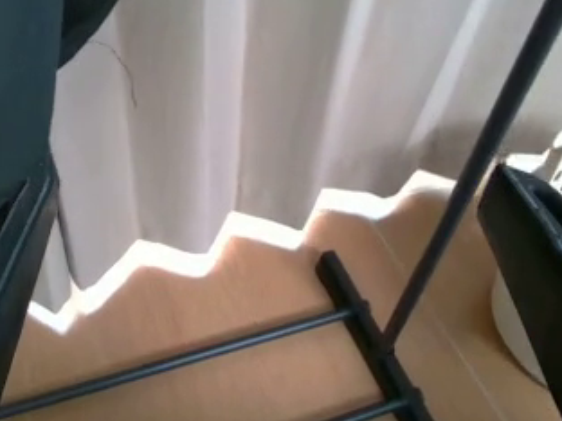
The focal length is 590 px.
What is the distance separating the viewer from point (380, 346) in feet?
3.030

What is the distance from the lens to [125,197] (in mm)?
906

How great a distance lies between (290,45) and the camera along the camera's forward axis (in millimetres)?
818

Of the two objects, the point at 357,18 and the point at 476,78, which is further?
the point at 476,78

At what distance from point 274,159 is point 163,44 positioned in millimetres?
319

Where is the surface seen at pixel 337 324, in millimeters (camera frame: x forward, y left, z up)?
(993, -92, -190)

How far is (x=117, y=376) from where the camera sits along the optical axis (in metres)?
0.863

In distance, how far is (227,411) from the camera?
0.865 m

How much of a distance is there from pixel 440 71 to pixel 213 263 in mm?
496

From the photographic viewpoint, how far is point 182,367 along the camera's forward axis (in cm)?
90.3

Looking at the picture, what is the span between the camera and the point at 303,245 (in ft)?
3.644

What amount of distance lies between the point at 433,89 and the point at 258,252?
16.16 inches

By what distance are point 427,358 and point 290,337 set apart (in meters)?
0.222

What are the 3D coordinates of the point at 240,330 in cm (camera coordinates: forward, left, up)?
(96.6, 6.8, -19.6)

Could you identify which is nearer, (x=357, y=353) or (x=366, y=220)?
(x=357, y=353)

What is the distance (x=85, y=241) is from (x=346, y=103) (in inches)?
17.84

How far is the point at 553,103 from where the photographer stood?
119.0 cm

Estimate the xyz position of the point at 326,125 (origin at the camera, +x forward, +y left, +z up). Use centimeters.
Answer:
(91.4, -6.7, 13.1)

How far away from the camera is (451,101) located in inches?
42.80

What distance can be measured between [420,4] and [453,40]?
0.089 meters
